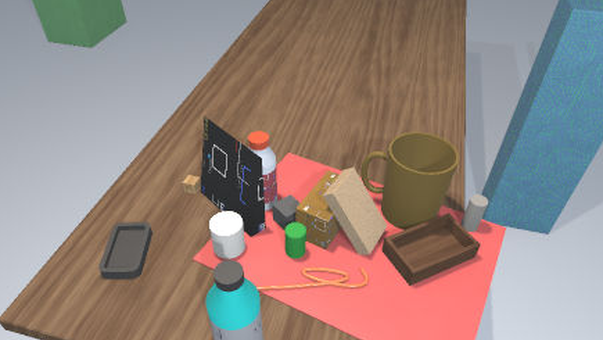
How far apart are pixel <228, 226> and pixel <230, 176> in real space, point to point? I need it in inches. 3.3 inches
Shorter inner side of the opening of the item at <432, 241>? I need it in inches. 2.3 inches
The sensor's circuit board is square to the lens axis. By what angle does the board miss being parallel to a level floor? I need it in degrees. 50°
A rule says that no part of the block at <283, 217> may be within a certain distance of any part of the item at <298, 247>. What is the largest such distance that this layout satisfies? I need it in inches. 0.9 inches
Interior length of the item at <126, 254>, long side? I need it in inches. 3.1 inches
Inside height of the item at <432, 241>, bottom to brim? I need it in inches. 0.9 inches
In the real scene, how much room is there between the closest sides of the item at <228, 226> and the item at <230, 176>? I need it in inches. 0.4 inches
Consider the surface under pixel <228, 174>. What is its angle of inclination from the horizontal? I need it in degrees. 78°
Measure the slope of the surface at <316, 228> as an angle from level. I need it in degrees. 90°
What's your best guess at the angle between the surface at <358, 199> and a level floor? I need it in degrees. 53°
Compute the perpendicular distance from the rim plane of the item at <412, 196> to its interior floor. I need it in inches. 4.6 inches
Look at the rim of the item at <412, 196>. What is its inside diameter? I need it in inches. 3.6 inches
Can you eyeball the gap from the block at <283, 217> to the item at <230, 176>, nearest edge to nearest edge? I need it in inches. 0.7 inches
